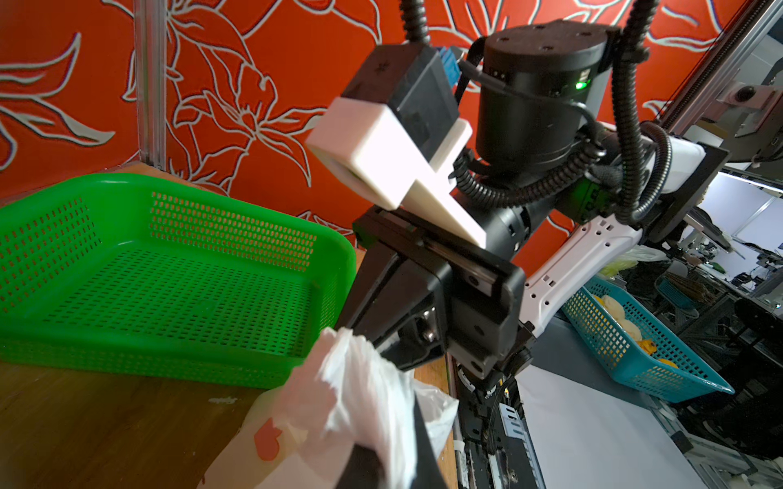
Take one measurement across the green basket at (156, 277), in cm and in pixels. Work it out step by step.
Actual span ≈ 25.9 cm
Edge pixels: (164, 376), (183, 185)
Apparent span = √((183 - 164)² + (376 - 185)²) = 192 px
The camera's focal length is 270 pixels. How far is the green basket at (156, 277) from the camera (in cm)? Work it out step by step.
Distance from the camera = focal length · actual span / apparent span = 270 · 25.9 / 192 = 36.4 cm
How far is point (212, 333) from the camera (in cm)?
35.7
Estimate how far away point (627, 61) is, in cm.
13.1
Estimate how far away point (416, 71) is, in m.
0.10
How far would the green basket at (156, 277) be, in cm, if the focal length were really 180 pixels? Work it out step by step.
Distance from the camera = focal length · actual span / apparent span = 180 · 25.9 / 192 = 24.3 cm
